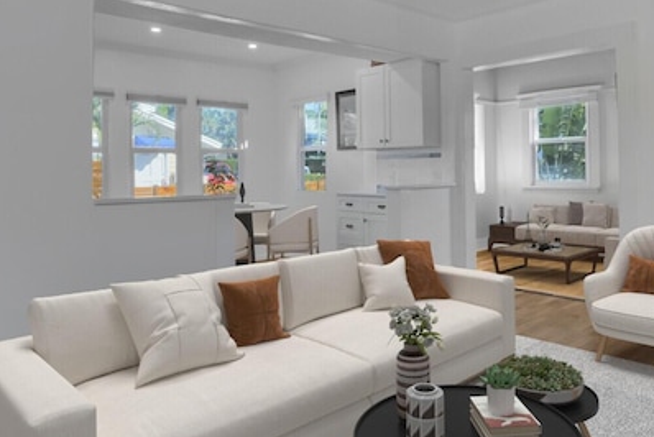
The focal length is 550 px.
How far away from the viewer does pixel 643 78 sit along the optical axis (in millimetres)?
4349

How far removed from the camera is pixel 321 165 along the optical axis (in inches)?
323

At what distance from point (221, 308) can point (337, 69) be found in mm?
5469

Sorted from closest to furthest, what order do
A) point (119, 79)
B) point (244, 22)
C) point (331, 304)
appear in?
point (331, 304)
point (244, 22)
point (119, 79)

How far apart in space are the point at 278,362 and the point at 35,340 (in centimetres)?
96

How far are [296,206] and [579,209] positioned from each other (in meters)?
4.08

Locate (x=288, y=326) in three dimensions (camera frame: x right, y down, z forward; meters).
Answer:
(-0.20, 0.57, 3.07)

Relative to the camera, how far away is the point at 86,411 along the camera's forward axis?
1779 millimetres

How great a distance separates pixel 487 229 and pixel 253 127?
389cm

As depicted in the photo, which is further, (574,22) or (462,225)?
(462,225)

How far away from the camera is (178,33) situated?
21.6 feet

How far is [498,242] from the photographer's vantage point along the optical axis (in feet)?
25.0

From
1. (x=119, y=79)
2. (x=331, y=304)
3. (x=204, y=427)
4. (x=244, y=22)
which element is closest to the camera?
(x=204, y=427)

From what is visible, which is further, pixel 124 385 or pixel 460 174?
pixel 460 174

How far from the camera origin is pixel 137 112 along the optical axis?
7520 millimetres

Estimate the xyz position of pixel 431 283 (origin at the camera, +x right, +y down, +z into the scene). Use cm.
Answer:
(67, 41, 354)

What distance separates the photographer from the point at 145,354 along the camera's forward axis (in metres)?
2.42

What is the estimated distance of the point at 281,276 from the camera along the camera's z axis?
10.2 feet

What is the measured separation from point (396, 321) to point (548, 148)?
6607 millimetres

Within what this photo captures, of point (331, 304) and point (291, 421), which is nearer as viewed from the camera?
point (291, 421)

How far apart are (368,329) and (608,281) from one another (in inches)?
69.4

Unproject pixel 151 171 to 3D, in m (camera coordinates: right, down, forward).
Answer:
(-2.32, -0.65, 7.73)

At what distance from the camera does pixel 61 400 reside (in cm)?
182
